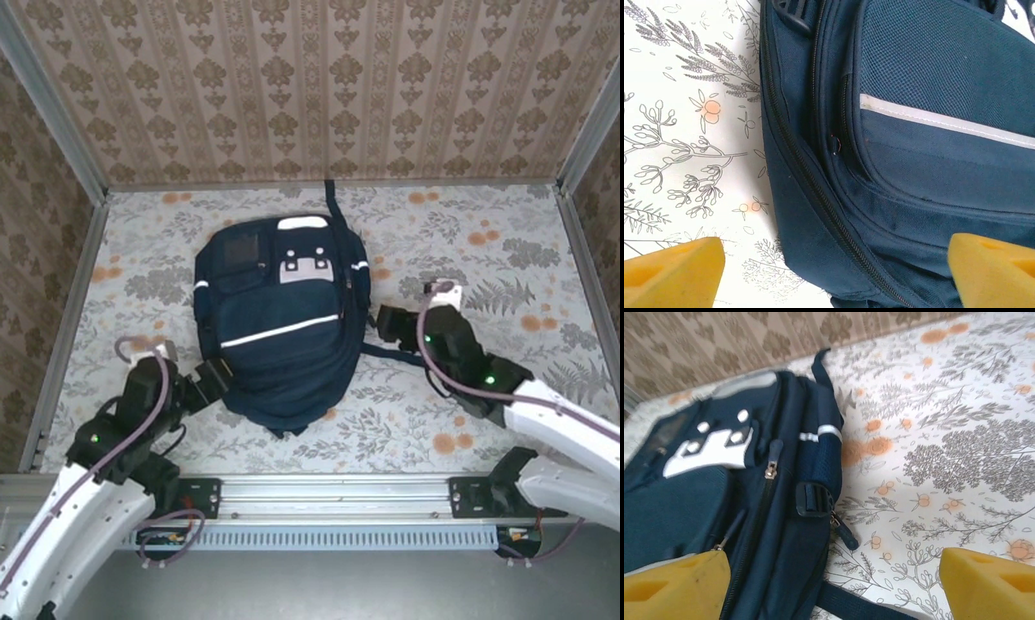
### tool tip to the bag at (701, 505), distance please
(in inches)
6.8 inches.

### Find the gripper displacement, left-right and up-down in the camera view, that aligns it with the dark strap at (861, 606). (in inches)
Right: 1.1 inches, down: 5.8 inches.

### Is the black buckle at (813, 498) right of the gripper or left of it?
Left.

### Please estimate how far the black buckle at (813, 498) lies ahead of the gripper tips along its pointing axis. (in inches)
4.9 inches.

